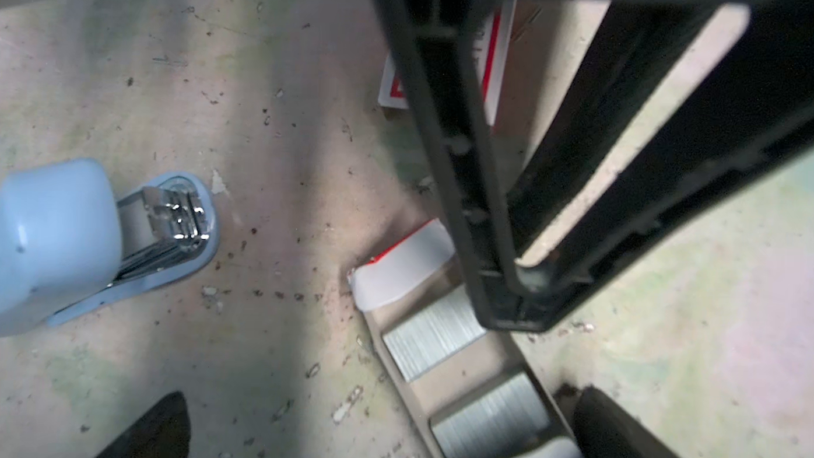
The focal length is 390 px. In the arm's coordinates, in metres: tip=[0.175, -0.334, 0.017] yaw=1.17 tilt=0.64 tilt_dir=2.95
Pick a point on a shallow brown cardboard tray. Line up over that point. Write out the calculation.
Shallow brown cardboard tray: pixel (459, 377)
Going straight down, the gripper lands at: (379, 393)
Gap right in the image ≈ 0.021 m
Gap up in the image ≈ 0.005 m
Image right, in the arm's axes = (cos(yaw), sin(yaw)) = (cos(1.17), sin(1.17)) = (0.390, 0.921)
Image up, in the arm's axes = (-sin(yaw), cos(yaw)) = (-0.921, 0.390)
Move = gap right × image right + gap up × image up = 0.021 × (0.390, 0.921) + 0.005 × (-0.921, 0.390) = (0.004, 0.021) m
Goal = tip + move = (0.175, -0.334) + (0.004, 0.021) = (0.179, -0.313) m
Length of the move = √(0.004² + 0.021²) = 0.021 m
Lined up to begin with (within 0.02 m)? 0.021 ≥ 0.02, so no
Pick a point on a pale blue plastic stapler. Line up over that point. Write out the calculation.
Pale blue plastic stapler: pixel (38, 247)
Going straight down, the gripper lands at: (379, 393)
Gap right in the image ≈ -0.059 m
Gap up in the image ≈ 0.036 m
Image right, in the arm's axes = (cos(yaw), sin(yaw)) = (cos(1.17), sin(1.17)) = (0.390, 0.921)
Image up, in the arm's axes = (-sin(yaw), cos(yaw)) = (-0.921, 0.390)
Move = gap right × image right + gap up × image up = -0.059 × (0.390, 0.921) + 0.036 × (-0.921, 0.390) = (-0.056, -0.040) m
Goal = tip + move = (0.175, -0.334) + (-0.056, -0.040) = (0.119, -0.374) m
Length of the move = √((-0.056)² + (-0.040)²) = 0.069 m
Lined up to begin with (within 0.02 m)? 0.069 ≥ 0.02, so no
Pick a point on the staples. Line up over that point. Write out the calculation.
Staples: pixel (433, 332)
Going straight down, the gripper lands at: (379, 393)
Gap right in the image ≈ 0.015 m
Gap up in the image ≈ 0.016 m
Image right, in the arm's axes = (cos(yaw), sin(yaw)) = (cos(1.17), sin(1.17)) = (0.390, 0.921)
Image up, in the arm's axes = (-sin(yaw), cos(yaw)) = (-0.921, 0.390)
Move = gap right × image right + gap up × image up = 0.015 × (0.390, 0.921) + 0.016 × (-0.921, 0.390) = (-0.009, 0.020) m
Goal = tip + move = (0.175, -0.334) + (-0.009, 0.020) = (0.166, -0.314) m
Length of the move = √((-0.009)² + 0.020²) = 0.022 m
Lined up to begin with (within 0.02 m)? 0.022 ≥ 0.02, so no
